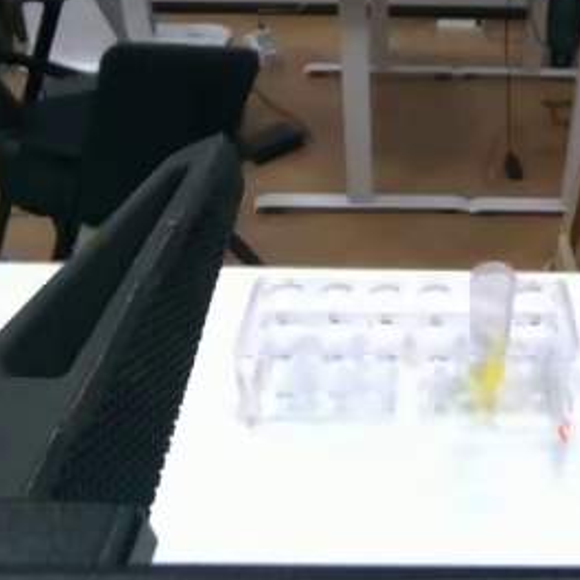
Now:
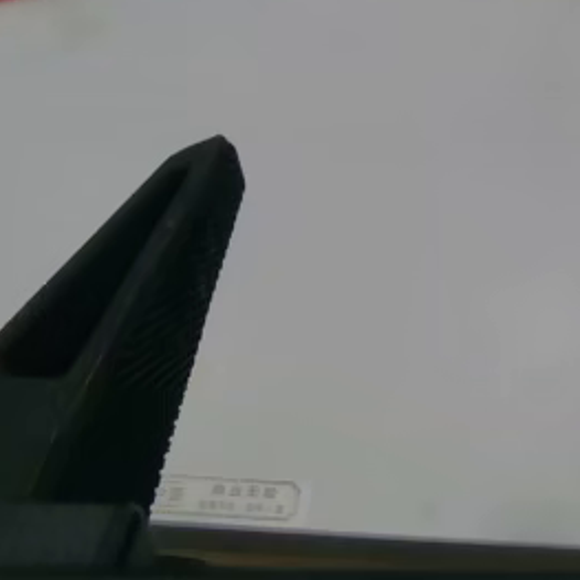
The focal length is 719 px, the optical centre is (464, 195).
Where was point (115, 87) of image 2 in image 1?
out of view
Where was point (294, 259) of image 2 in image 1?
out of view
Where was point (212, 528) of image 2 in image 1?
out of view
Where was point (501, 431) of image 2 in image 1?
out of view
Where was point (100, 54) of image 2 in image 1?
out of view
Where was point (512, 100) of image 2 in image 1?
out of view
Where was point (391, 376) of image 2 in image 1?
out of view
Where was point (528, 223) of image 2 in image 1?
out of view
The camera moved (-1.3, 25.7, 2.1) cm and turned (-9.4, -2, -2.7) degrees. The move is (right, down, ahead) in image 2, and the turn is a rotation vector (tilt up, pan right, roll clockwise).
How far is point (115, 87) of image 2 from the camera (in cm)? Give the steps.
Match in image 1: out of view, so can't triangulate
Estimated depth ≈ 37.7 cm
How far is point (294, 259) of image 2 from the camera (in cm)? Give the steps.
Match in image 1: out of view, so can't triangulate
Estimated depth ≈ 29.7 cm
